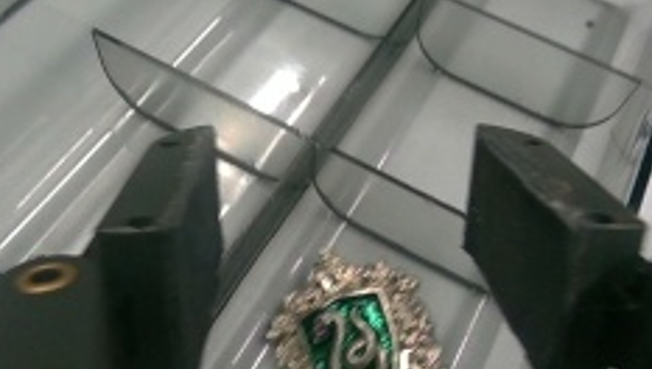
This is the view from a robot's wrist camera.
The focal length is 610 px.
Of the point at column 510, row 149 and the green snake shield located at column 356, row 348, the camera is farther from the green snake shield located at column 356, row 348.
